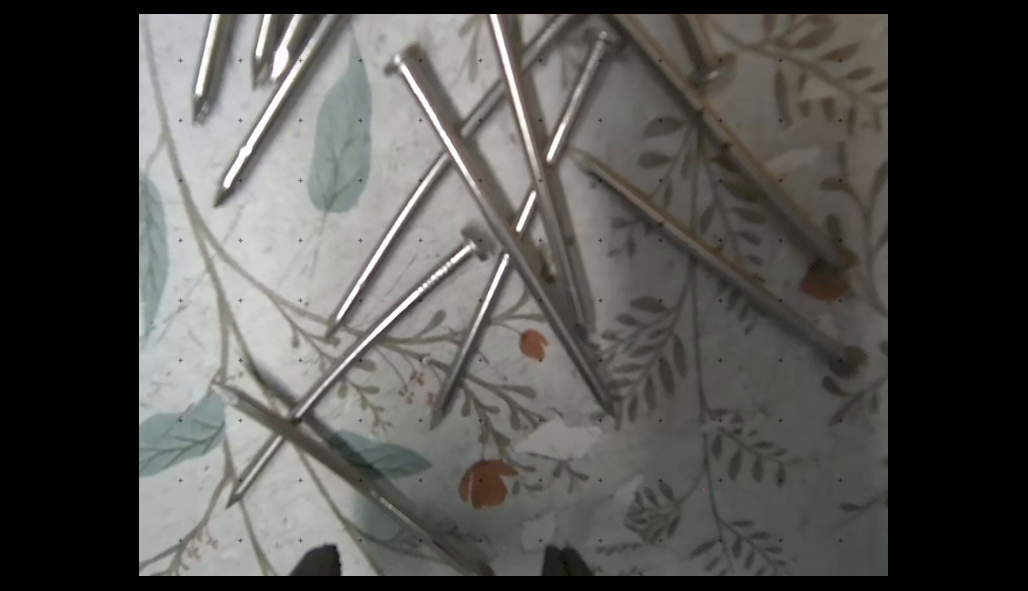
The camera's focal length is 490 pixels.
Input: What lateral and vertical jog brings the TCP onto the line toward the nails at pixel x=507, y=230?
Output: 0.4 in to the right and 2.2 in up
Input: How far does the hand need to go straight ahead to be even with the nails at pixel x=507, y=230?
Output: 1.0 in
